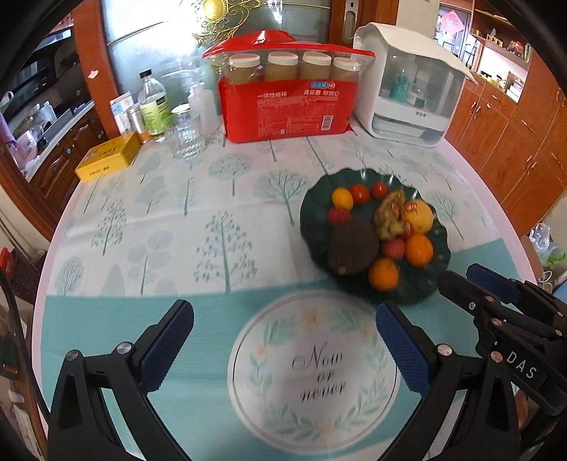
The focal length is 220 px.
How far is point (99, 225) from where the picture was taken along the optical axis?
12.19 inches

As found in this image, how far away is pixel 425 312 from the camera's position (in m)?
0.240

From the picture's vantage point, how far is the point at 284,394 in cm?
19.3

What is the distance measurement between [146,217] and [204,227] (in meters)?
0.117

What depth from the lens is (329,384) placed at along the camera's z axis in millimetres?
199

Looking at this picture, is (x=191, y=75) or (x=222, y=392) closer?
(x=222, y=392)

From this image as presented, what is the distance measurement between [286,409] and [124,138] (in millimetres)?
634

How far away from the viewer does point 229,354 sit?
0.709ft

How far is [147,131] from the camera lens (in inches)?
16.90

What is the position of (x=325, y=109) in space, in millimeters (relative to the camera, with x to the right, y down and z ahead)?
(88, -268, 385)

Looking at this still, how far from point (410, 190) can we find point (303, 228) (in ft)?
0.707

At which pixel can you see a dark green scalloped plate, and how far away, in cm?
(422, 287), 24.1 cm

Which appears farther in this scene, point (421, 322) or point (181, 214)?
point (181, 214)

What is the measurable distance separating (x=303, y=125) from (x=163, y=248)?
361mm

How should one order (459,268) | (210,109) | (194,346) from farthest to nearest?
(210,109) → (459,268) → (194,346)

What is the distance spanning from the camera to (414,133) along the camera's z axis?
44.4 cm

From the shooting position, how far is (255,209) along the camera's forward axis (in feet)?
1.077

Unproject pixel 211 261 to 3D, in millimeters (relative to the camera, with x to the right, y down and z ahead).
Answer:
(-95, 28, 279)
